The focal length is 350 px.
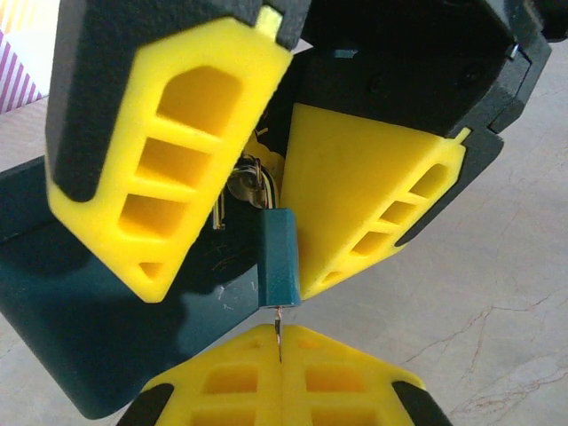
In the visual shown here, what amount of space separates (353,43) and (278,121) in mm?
33

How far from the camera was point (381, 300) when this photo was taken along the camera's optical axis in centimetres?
18.4

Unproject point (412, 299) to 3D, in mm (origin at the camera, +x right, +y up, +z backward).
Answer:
(70, -45, -182)

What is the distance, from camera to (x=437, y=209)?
0.096m

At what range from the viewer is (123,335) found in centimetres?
10.7

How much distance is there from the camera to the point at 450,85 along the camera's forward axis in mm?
76

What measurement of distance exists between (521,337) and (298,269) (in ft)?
0.442

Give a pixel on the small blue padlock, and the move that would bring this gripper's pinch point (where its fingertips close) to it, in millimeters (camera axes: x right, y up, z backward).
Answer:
[277, 257], offset (-1, 24, 1)

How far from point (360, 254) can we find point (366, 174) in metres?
0.023

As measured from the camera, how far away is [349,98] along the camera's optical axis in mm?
98

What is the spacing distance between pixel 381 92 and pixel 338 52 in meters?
0.028

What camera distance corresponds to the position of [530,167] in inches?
9.65

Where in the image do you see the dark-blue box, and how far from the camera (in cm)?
(81, 320), 10.0 cm

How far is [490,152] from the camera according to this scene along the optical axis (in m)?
0.087

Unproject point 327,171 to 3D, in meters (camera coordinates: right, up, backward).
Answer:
(0.014, 0.012, -0.099)

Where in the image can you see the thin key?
(280, 320)

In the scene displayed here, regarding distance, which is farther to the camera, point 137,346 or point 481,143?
point 137,346

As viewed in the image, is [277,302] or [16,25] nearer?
[277,302]

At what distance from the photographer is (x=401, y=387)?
62 mm

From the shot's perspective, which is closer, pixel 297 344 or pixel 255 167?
pixel 297 344
